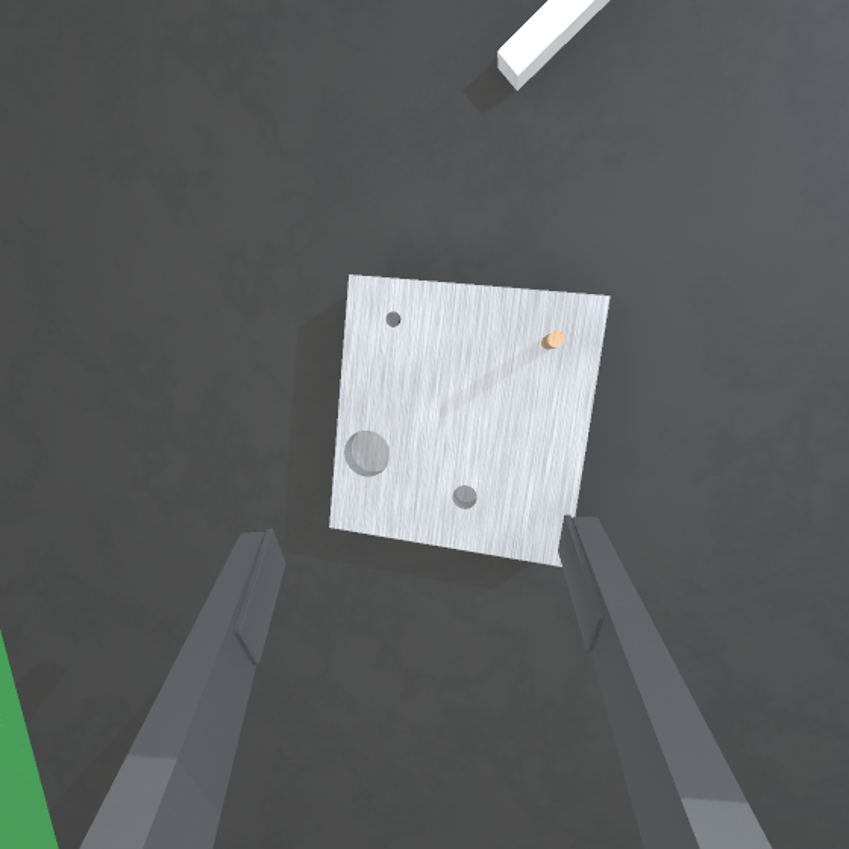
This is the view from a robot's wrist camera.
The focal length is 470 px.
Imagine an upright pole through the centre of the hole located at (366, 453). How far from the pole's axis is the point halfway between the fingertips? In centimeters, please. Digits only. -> 5.3
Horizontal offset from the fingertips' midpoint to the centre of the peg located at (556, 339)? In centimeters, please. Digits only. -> 7.6
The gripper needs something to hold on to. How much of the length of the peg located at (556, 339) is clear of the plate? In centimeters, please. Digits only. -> 3.8
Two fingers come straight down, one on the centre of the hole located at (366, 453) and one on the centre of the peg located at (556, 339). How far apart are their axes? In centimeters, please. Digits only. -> 11.6
